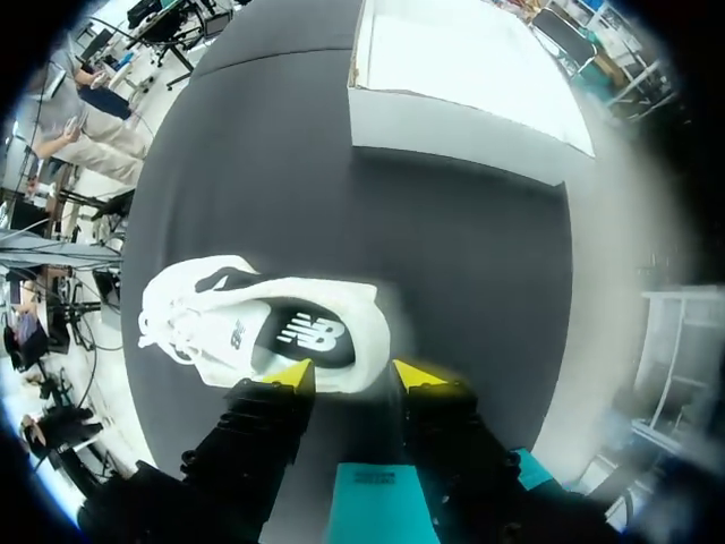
Estimate how far from the lens the surface at <500, 307> is. No need to be exact.
=> 235 millimetres
Estimate how far from the lens the surface at <293, 224> is. No need to be exact.
=> 249 millimetres
Estimate how far from the lens the surface at <482, 363> is. No need to be exact.
=> 233 millimetres
